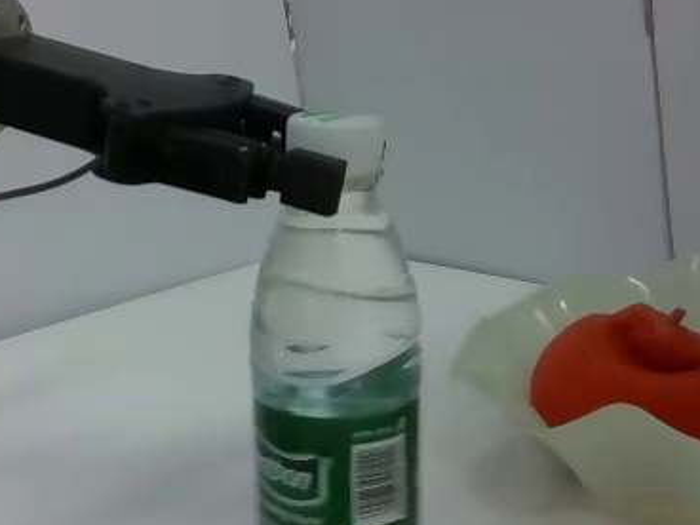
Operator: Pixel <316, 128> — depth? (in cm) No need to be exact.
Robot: 38
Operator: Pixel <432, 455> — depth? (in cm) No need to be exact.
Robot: 55
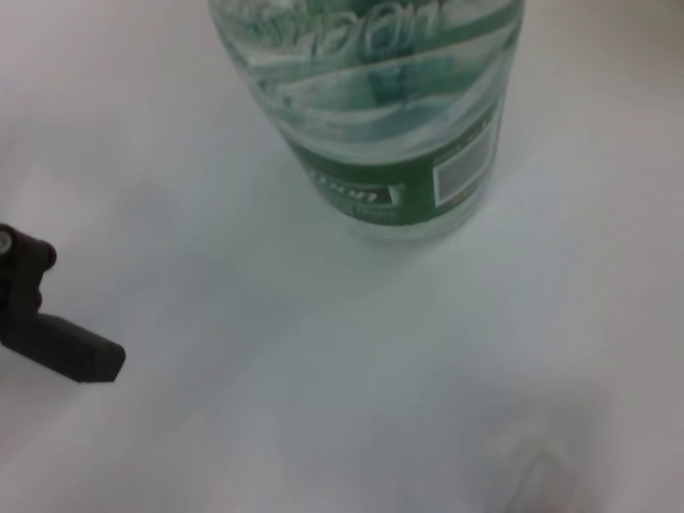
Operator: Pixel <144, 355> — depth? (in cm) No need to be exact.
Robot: 22
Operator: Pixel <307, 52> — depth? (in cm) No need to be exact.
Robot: 11
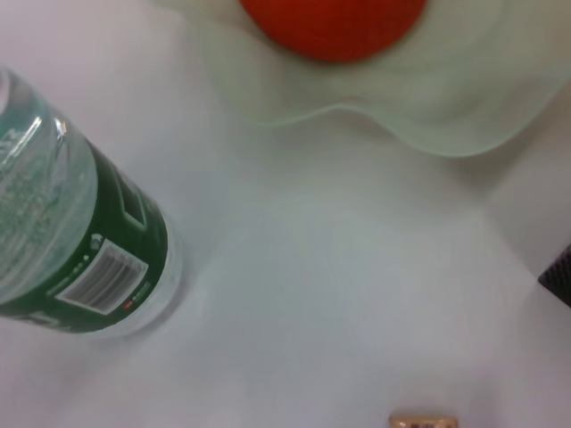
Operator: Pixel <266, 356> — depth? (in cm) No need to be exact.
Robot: 21
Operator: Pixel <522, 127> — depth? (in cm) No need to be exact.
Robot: 22
